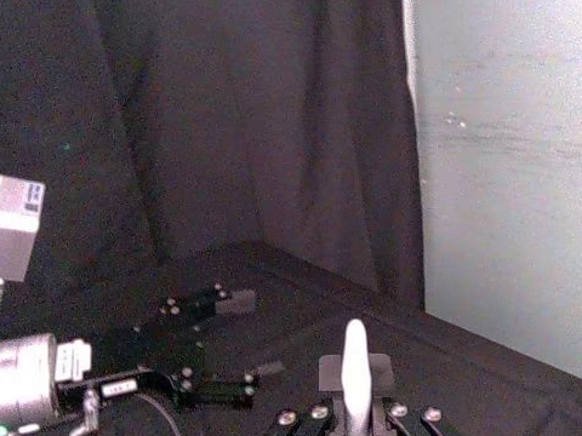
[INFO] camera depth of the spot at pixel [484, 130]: 77.4 centimetres
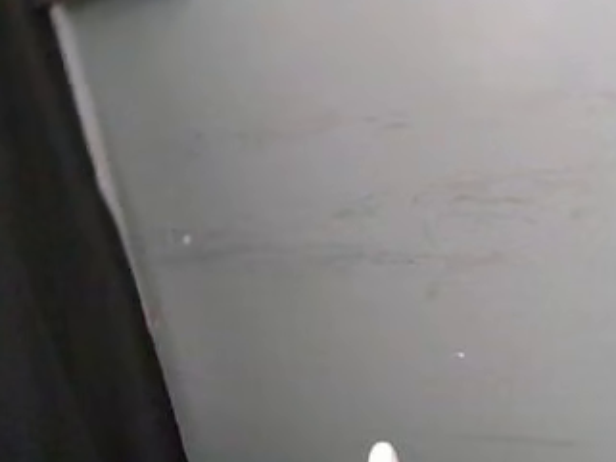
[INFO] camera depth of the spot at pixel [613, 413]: 69.3 centimetres
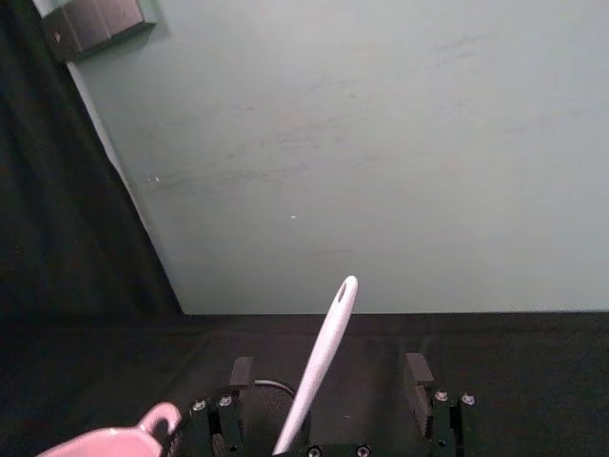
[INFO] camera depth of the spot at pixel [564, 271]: 66.6 centimetres
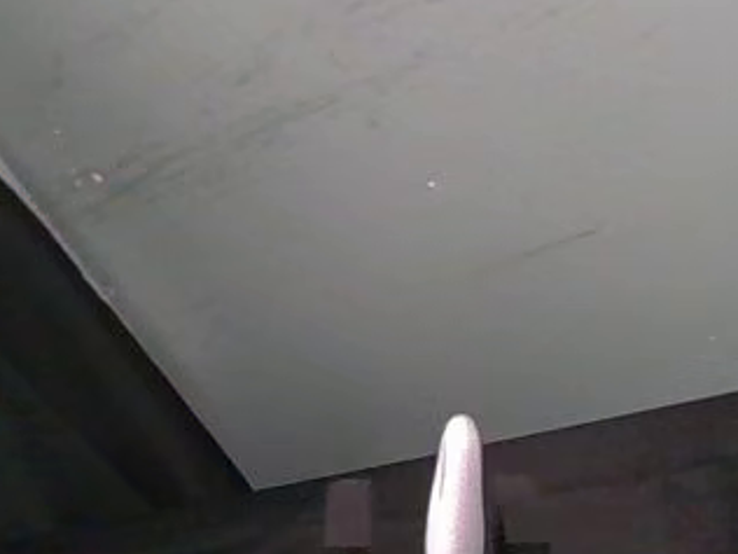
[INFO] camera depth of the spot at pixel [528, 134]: 71.5 centimetres
